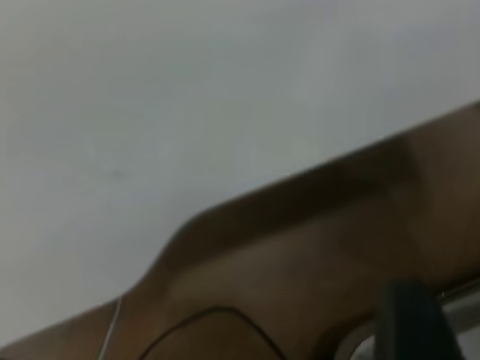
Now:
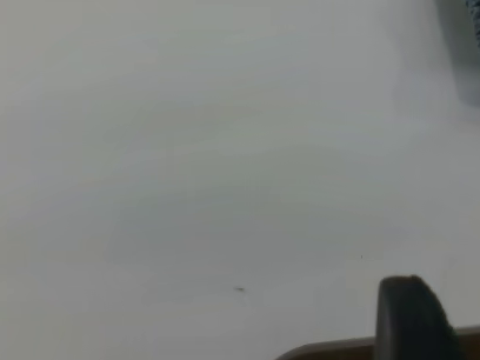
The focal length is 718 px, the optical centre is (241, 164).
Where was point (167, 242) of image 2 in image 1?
[23, 147]
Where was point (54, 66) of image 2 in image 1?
out of view
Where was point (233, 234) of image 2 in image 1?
[93, 120]
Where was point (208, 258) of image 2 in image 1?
[73, 153]
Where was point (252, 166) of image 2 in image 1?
[92, 36]
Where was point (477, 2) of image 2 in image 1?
out of view
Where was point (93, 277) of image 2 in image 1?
out of view
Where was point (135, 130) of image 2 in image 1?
out of view
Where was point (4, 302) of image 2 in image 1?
out of view
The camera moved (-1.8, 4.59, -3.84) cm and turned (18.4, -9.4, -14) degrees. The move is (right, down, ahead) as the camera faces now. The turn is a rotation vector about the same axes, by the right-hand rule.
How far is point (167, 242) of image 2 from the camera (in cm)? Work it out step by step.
Same point in image 1: (23, 147)
Lens distortion: small
With the camera's turn undone = (23, 147) rotated by (-18.4, 9.4, 14) degrees = (123, 339)
Disparity in y = 339 - 242 = 97 px
Pixels from centre = 339 - 164 = 175 px
Depth = (focal length * move down - pixels from centre * move ahead) / disparity = (718 * 4.59 - 175 * (-3.84)) / 97 = (3295.62 - (-672)) / 97 = 3967.62 / 97 = 40.9 cm
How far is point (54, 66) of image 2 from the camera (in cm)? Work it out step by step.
Same point in image 1: out of view, so can't triangulate
Depth: about 47.8 cm
